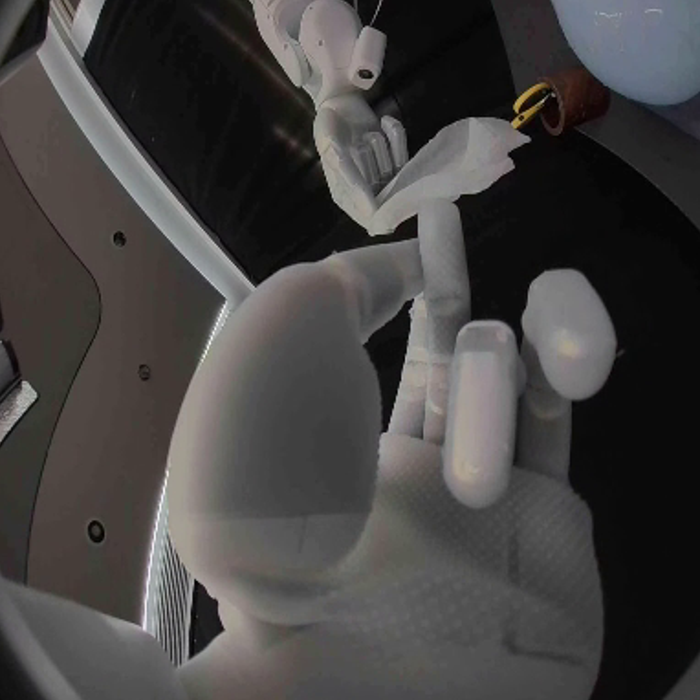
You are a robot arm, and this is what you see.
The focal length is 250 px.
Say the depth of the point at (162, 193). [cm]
111.8 cm
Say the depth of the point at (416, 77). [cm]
76.6 cm
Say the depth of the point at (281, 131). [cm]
94.7 cm
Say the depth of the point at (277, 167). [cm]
107.1 cm
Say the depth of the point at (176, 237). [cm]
118.0 cm
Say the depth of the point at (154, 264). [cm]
105.7 cm
